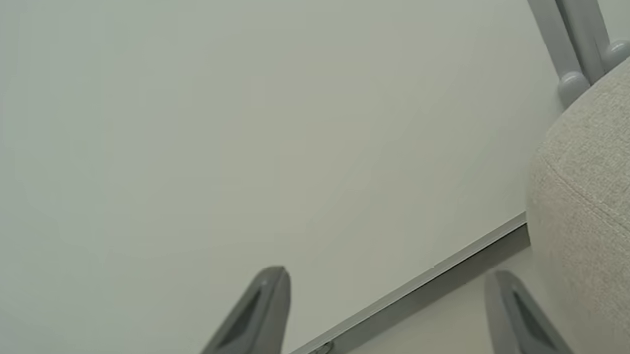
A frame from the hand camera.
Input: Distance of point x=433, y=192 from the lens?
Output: 70.5 centimeters.
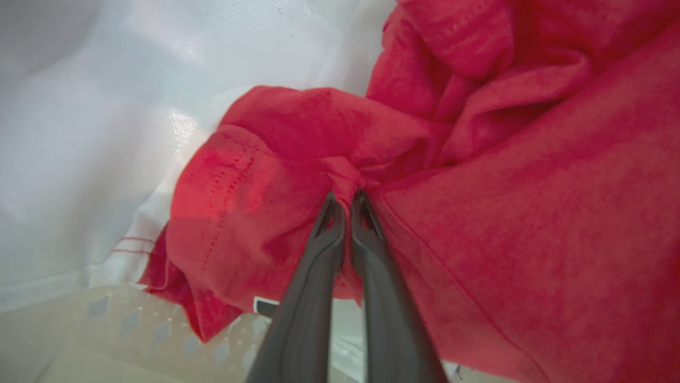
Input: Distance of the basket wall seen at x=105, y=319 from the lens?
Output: 9.3 centimeters.
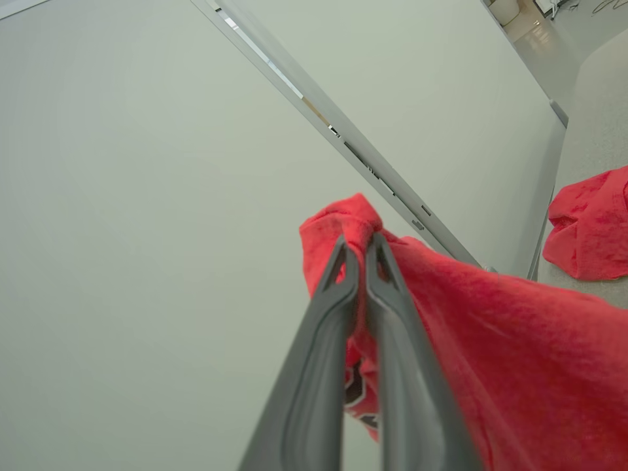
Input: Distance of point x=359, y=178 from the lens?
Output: 69.1 centimeters.
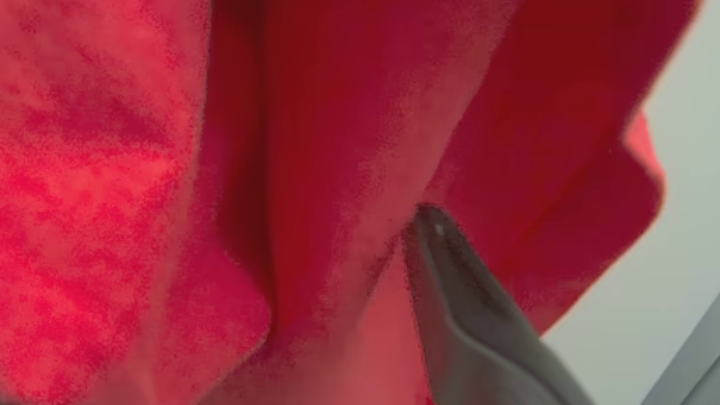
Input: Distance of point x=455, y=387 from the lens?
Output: 8.8 centimeters.
